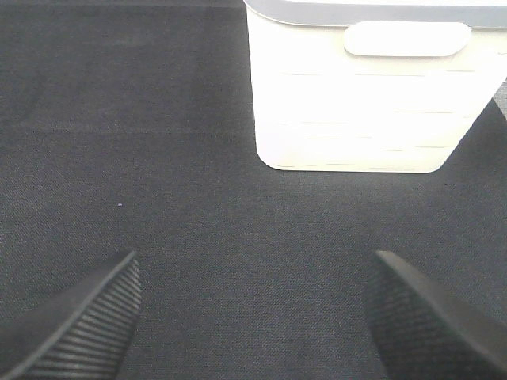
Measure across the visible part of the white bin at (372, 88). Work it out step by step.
Actual span ≈ 21.0 cm
Opposite edges: (252, 86), (499, 86)
Span in the image = 499 − 252 = 247 px
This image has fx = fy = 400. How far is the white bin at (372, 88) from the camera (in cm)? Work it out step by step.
Depth = focal length × actual span / span in the image = 400 × 21.0 / 247 = 34.0 cm
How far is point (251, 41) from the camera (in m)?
0.321
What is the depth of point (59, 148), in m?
0.473
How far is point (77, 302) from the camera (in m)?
0.086
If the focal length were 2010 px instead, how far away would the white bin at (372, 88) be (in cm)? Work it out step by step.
Depth = focal length × actual span / span in the image = 2010 × 21.0 / 247 = 170.9 cm
